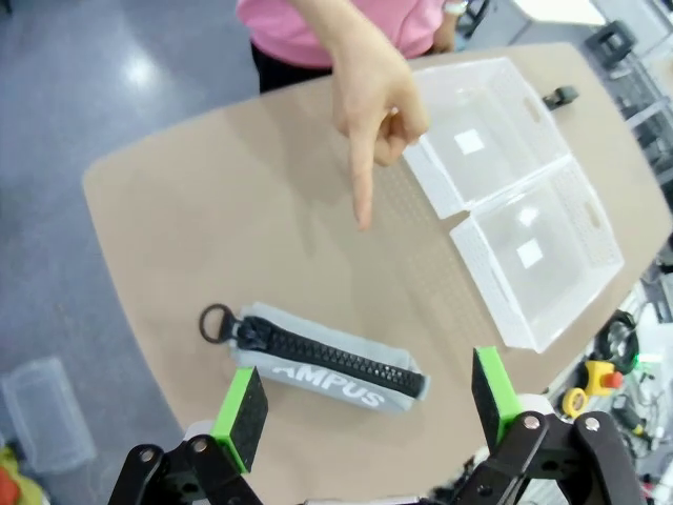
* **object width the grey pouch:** 8cm
